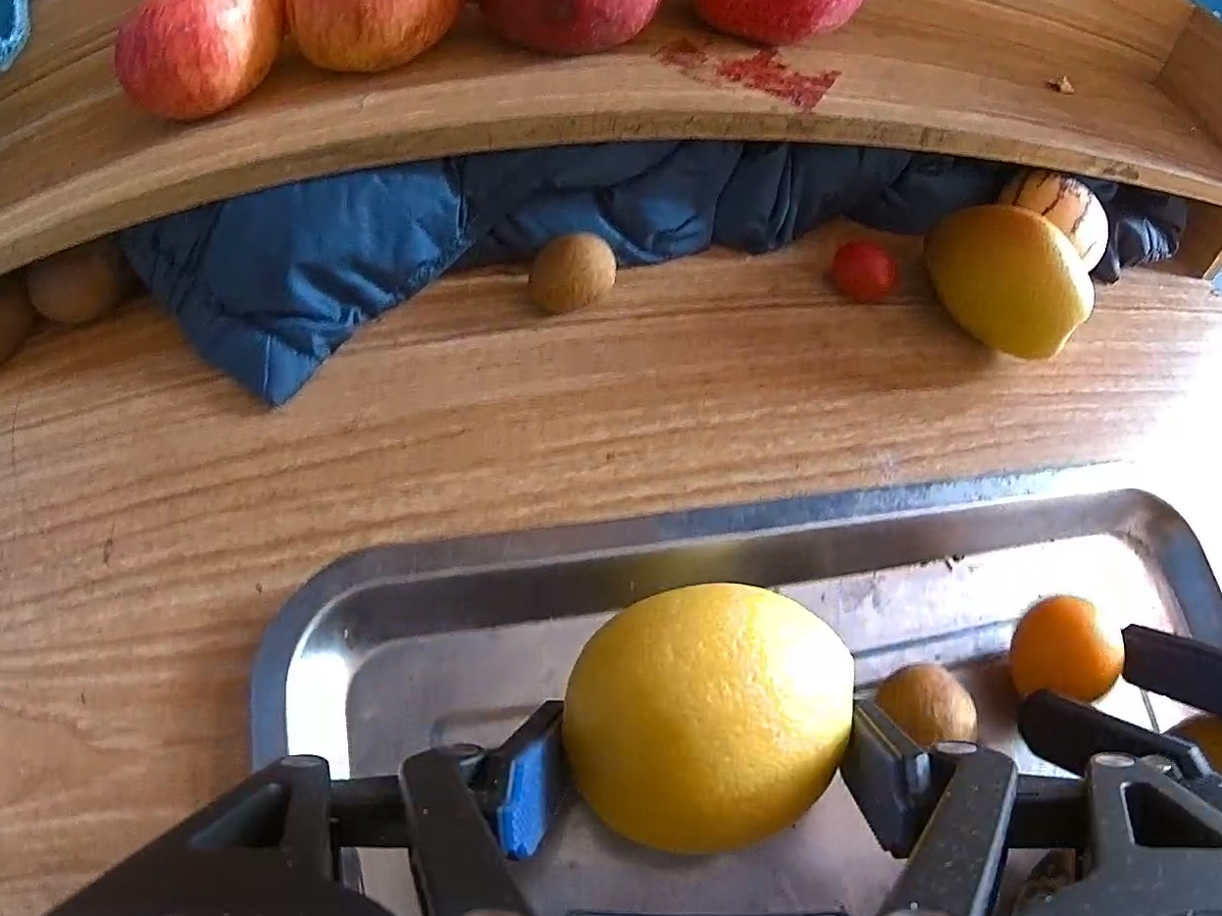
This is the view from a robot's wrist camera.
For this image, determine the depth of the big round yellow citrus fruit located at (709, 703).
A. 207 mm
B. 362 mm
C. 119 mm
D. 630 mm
C.
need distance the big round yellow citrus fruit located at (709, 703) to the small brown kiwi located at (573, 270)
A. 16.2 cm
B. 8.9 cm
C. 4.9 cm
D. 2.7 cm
A.
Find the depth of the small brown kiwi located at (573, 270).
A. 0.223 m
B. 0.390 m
A.
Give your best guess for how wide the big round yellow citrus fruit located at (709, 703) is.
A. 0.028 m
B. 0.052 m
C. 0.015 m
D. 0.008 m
B.
